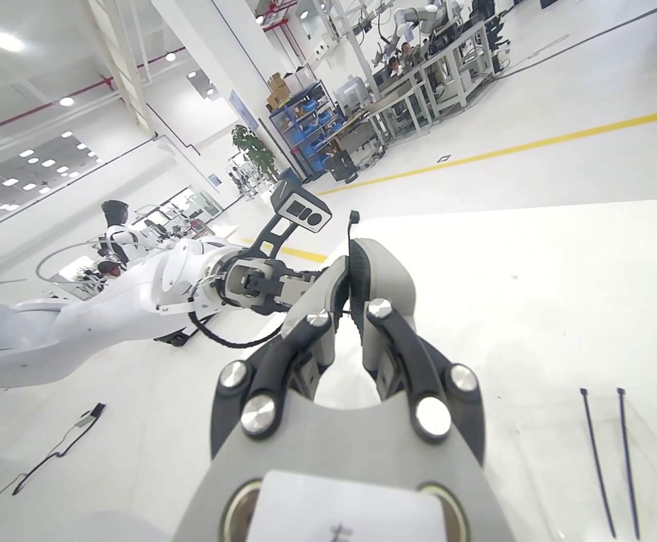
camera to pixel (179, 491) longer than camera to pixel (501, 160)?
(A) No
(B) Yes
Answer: A
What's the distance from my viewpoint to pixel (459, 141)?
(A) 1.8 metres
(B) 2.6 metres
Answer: B
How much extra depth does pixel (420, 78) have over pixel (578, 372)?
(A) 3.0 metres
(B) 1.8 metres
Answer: A
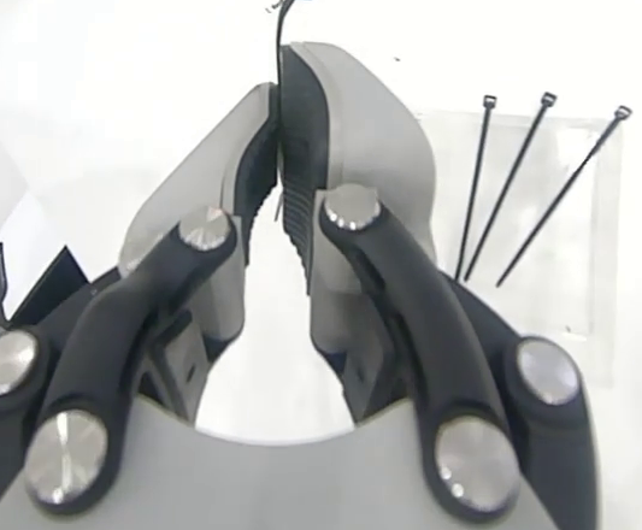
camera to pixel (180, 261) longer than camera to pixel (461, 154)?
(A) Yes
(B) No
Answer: B
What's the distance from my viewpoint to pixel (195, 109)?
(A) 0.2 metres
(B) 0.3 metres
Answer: B
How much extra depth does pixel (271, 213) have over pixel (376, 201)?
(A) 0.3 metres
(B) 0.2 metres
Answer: B
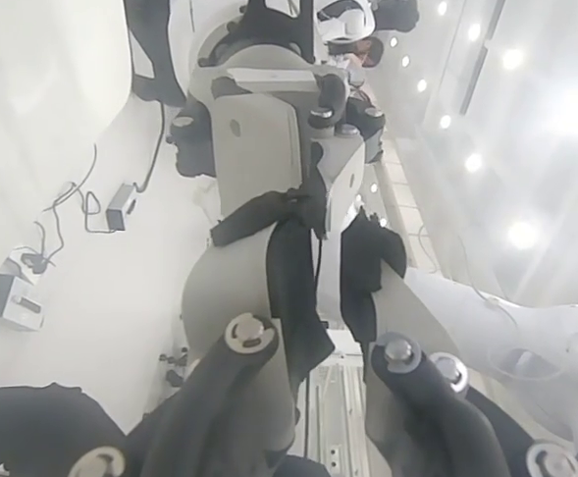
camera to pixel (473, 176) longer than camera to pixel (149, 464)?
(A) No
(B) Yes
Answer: B
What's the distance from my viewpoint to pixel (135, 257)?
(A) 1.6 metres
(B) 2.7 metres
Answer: B
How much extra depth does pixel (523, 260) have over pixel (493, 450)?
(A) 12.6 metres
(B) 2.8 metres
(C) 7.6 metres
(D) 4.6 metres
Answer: D
